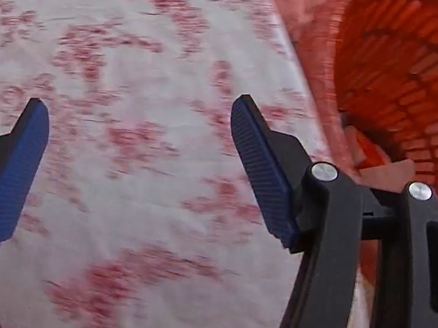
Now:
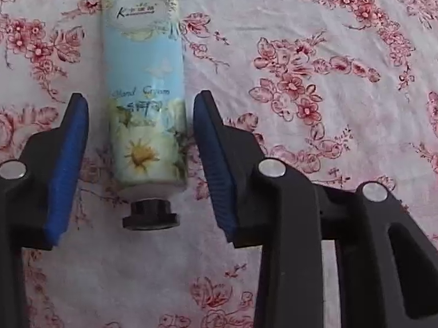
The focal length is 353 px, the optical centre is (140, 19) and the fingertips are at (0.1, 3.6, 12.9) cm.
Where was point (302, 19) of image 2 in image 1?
[104, 10]
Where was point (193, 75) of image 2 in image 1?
[15, 50]
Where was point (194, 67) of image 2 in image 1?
[17, 44]
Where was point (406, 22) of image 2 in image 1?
[207, 6]
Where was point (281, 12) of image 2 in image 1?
[89, 6]
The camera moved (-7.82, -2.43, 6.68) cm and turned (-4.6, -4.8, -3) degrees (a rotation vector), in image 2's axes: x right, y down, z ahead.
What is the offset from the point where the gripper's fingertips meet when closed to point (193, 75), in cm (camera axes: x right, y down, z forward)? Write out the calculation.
Same point in image 1: (15, 50)
Lens distortion: small
With the camera's turn undone = (15, 50) rotated by (4.6, 4.8, 3) degrees = (47, 16)
Parallax in x = 47 - 193 = -146 px
Pixels from centre = 47 - 140 = -93 px
Depth = (focal length * move right - pixels from centre * move ahead) / parallax = (353 * (-7.82) - (-93) * 6.68) / (-146) = (-2760.46 - (-621.24)) / (-146) = -2139.22 / (-146) = 14.7 cm
Right of the camera = (x - centre x) * depth / focal length = (193 - 140) * 14.7 / 353 = 2.2 cm
Down from the camera = (y - centre y) * depth / focal length = (75 - 19) * 14.7 / 353 = 2.3 cm
From the fingertips = (right, down, depth) - fingertips = (2.2, 2.3, 14.7) - (0.1, 3.6, 12.9) = (2.1, -1.3, 1.8) cm
Between the fingers? no
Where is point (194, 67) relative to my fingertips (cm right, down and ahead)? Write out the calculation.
Same point in image 1: (17, 44)
Lens distortion: small
With the camera's turn undone = (17, 44) rotated by (4.6, 4.8, 3) degrees = (49, 10)
Parallax in x = 49 - 194 = -145 px
Pixels from centre = 49 - 140 = -91 px
Depth = (focal length * move right - pixels from centre * move ahead) / parallax = (353 * (-7.82) - (-91) * 6.68) / (-145) = (-2760.46 - (-607.88)) / (-145) = -2152.58 / (-145) = 14.8 cm
Right of the camera = (x - centre x) * depth / focal length = (194 - 140) * 14.8 / 353 = 2.3 cm
Down from the camera = (y - centre y) * depth / focal length = (67 - 19) * 14.8 / 353 = 2.0 cm
From the fingertips = (right, down, depth) - fingertips = (2.3, 2.0, 14.8) - (0.1, 3.6, 12.9) = (2.2, -1.6, 1.9) cm
Between the fingers? no
